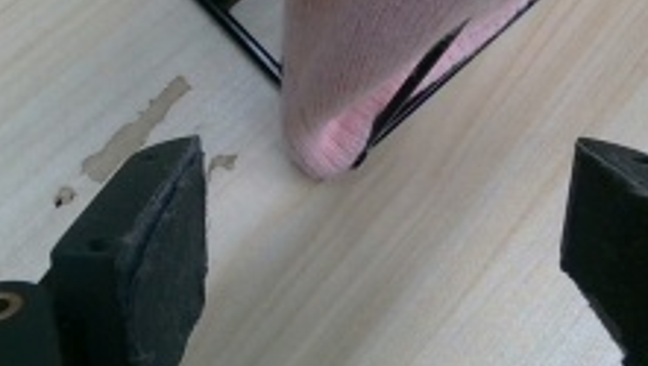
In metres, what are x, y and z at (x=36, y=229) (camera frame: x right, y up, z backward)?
(-0.078, -0.013, -0.175)

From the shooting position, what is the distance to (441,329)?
0.175 metres

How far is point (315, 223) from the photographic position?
180 millimetres

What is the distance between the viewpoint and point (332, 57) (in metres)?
0.121

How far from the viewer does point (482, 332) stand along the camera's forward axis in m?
0.176

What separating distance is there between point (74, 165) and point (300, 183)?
0.209 ft

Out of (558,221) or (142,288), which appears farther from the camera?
(558,221)

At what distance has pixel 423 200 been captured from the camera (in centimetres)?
18.4

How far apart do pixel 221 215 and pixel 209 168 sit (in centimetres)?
1.4

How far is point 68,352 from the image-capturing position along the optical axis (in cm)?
7.1

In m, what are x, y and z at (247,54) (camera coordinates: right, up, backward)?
(-0.023, 0.039, -0.190)

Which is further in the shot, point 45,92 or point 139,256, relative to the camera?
point 45,92

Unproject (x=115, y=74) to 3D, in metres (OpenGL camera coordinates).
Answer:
(-0.061, 0.032, -0.187)

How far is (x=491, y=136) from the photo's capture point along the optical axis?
0.190 metres

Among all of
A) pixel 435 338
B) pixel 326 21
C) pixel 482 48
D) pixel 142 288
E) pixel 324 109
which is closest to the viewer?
pixel 142 288

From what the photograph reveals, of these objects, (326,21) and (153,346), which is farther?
(326,21)

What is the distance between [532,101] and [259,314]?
103mm

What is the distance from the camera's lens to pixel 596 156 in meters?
0.095

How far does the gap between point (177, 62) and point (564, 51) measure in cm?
12.0

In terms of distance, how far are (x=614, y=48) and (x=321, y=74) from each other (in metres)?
0.120

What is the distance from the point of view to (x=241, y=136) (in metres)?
0.185

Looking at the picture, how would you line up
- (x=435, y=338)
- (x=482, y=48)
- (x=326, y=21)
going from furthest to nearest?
(x=482, y=48), (x=435, y=338), (x=326, y=21)

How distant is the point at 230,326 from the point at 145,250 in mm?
100
